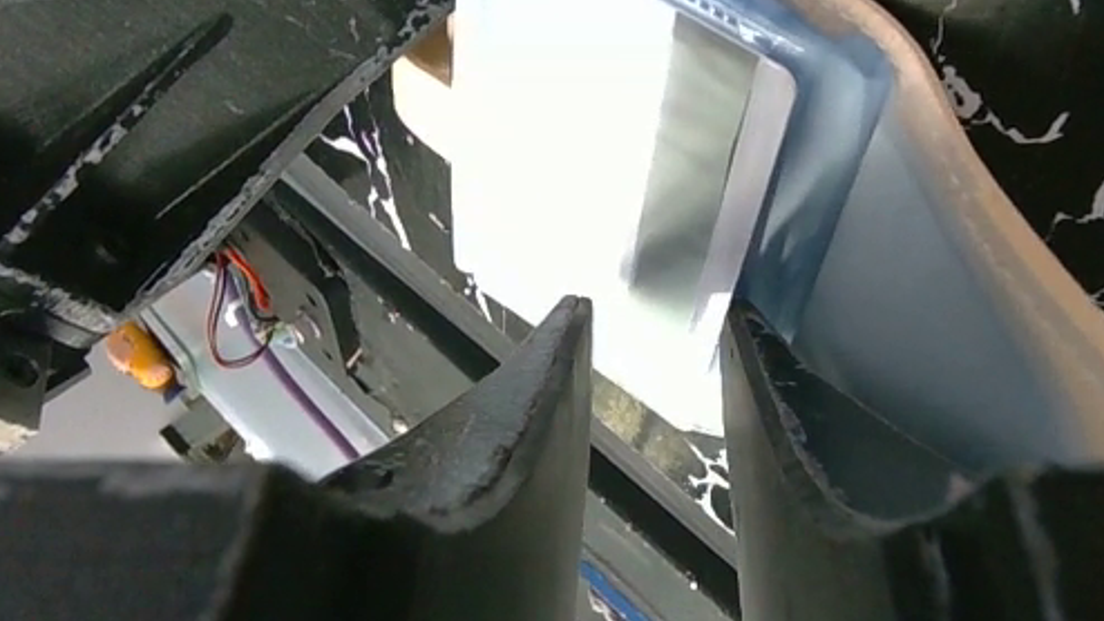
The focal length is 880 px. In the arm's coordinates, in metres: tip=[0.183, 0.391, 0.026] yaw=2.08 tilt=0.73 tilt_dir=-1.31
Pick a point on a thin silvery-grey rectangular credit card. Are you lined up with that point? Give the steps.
Thin silvery-grey rectangular credit card: at (709, 175)
Going straight down, the gripper lands at: (662, 317)
Gap right in the picture ≈ 0.008 m
Gap up in the picture ≈ 0.035 m
Picture right, in the arm's axes = (cos(yaw), sin(yaw)) = (cos(2.08), sin(2.08)) = (-0.487, 0.873)
Picture up, in the arm's axes = (-sin(yaw), cos(yaw)) = (-0.873, -0.487)
Move = gap right × picture right + gap up × picture up = 0.008 × (-0.487, 0.873) + 0.035 × (-0.873, -0.487) = (-0.034, -0.010) m
Target = tip + move = (0.183, 0.391) + (-0.034, -0.010) = (0.149, 0.381) m
Distance to move = √((-0.034)² + (-0.010)²) = 0.035 m
Lined up (within 0.02 m)? 0.035 ≥ 0.02, so no
